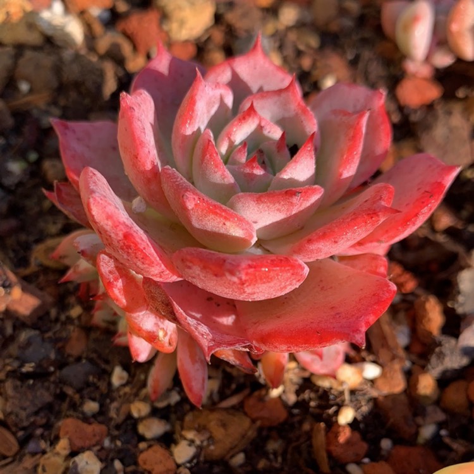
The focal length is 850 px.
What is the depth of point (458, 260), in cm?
23.0
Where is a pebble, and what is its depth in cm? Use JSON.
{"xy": [82, 433], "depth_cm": 19.7}
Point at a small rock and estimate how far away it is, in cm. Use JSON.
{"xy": [418, 91], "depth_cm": 26.1}
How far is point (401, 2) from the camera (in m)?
0.26
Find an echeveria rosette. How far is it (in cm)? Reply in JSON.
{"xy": [240, 214], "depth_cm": 17.8}
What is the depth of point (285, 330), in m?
0.17
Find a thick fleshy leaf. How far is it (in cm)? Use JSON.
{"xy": [318, 310], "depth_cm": 17.3}
